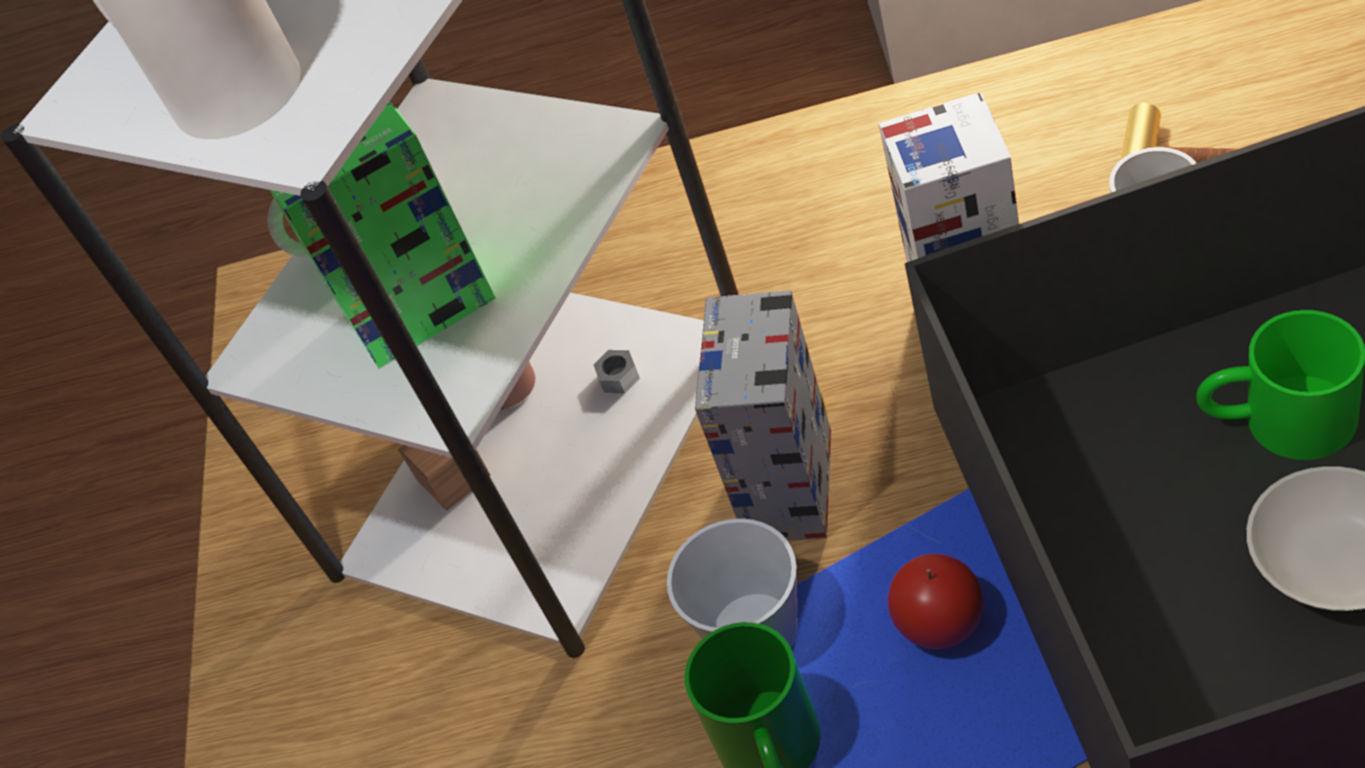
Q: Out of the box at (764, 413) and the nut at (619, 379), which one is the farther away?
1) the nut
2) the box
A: 1
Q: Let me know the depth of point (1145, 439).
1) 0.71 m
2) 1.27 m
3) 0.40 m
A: 2
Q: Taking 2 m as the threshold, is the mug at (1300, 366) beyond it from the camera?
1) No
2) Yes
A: 1
